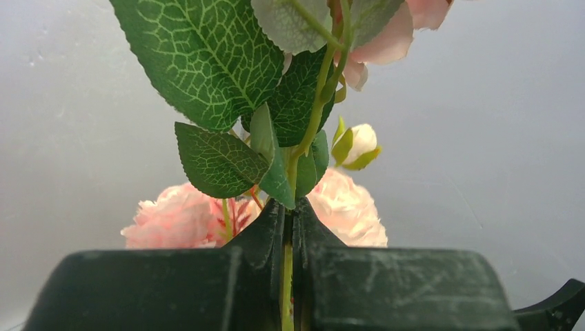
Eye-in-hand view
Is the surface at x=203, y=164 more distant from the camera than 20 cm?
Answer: no
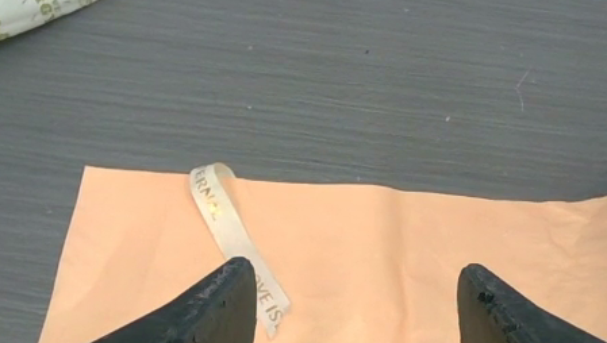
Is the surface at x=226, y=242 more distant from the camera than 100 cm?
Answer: no
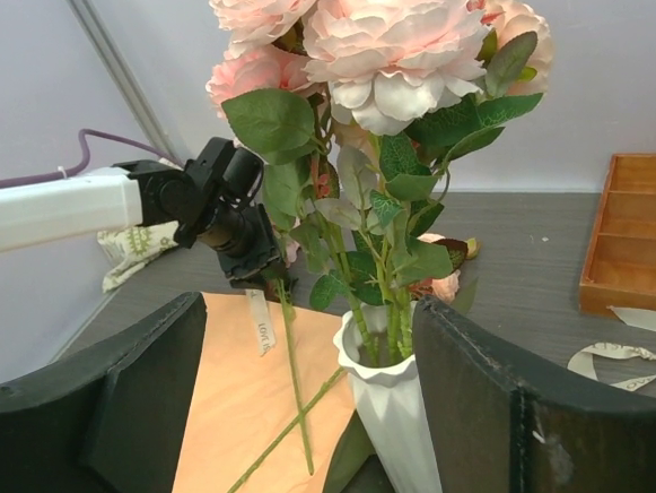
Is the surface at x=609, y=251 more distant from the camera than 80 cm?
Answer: no
